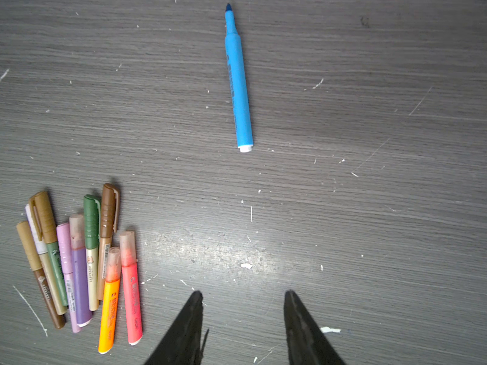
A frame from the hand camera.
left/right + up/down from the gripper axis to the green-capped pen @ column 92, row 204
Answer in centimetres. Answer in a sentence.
The in-plane displacement from the gripper axis to the green-capped pen @ column 92, row 204 amounts to 18.1 cm left and 3.6 cm down.
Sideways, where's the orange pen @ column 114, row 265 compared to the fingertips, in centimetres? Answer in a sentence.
To line the gripper up with the orange pen @ column 114, row 265, it needs to move 15.9 cm left.
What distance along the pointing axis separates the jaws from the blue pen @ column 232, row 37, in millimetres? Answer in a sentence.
The blue pen @ column 232, row 37 lies ahead of the gripper tips, along the gripper axis, by 160 mm.
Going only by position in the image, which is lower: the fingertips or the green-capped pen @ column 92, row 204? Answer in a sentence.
In the image, the fingertips appear lower than the green-capped pen @ column 92, row 204.
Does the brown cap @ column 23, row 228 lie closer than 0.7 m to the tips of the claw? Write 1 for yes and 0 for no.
1
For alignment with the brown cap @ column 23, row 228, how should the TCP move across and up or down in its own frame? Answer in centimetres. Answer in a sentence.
Aligning the claw with the brown cap @ column 23, row 228 in the gripper frame takes 27.8 cm left and 7.0 cm down.
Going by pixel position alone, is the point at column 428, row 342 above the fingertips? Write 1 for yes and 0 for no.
0.
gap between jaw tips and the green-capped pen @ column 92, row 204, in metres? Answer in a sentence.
The straight-line distance between the gripper tips and the green-capped pen @ column 92, row 204 is 0.229 m.
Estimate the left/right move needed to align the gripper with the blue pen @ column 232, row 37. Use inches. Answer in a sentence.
Compared with the fingertips, the blue pen @ column 232, row 37 sits off to the side by 0.7 in left.
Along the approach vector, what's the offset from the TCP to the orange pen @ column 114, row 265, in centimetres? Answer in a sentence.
Looking down the gripper's axis, the fingertips are behind the orange pen @ column 114, row 265 by 11.1 cm.
